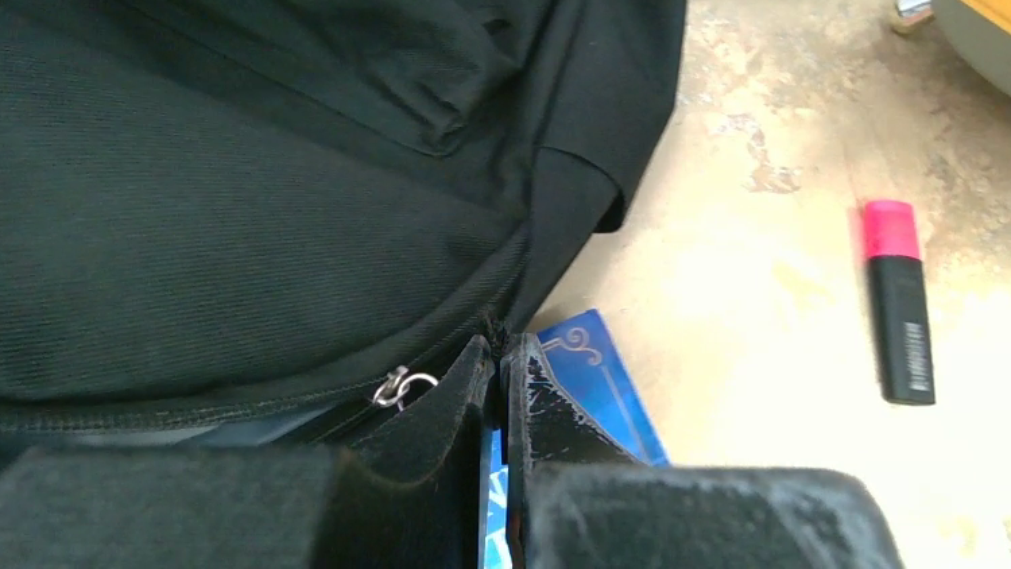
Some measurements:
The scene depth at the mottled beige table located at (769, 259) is 301 mm.
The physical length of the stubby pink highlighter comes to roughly 106 mm.
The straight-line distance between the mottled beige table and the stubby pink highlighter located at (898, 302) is 65 mm.
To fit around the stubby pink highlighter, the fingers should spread 26 mm.
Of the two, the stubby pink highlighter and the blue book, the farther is the stubby pink highlighter.
